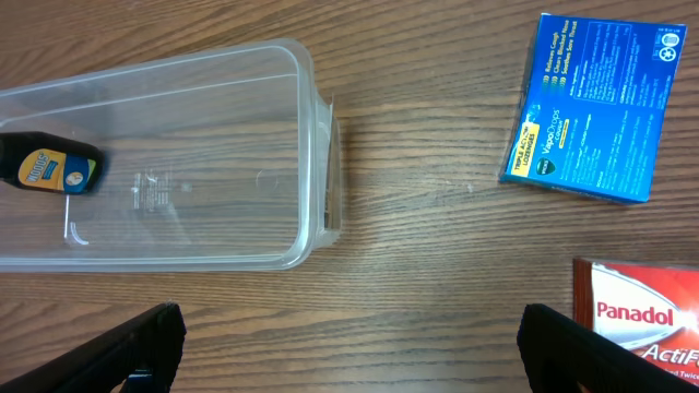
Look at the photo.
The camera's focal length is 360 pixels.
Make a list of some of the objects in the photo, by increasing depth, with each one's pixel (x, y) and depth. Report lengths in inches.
red Panadol box: [651, 312]; 7.9 in
blue lozenge box: [596, 94]; 8.7 in
black bottle: [31, 161]; 11.5 in
clear plastic container: [228, 158]; 12.7 in

